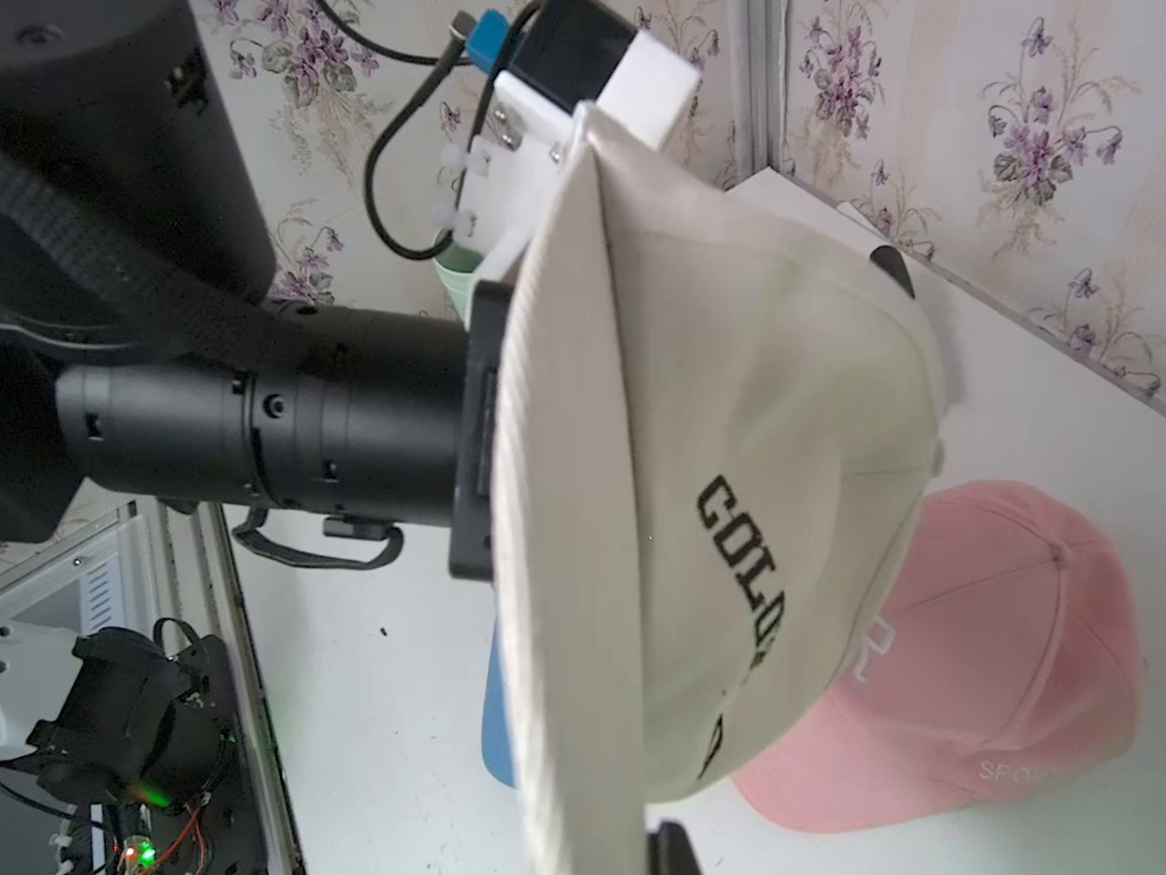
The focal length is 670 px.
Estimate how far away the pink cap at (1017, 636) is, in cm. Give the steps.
Actual size ≈ 20.4 cm
Opposite edges: (886, 825), (1095, 526)
Size in the image = √((1095 - 886)² + (825 - 526)²) = 365 px
Depth = focal length × actual size / size in the image = 670 × 20.4 / 365 = 37.4 cm
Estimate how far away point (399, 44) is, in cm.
58.2
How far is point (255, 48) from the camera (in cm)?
53.6
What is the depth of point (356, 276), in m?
0.68
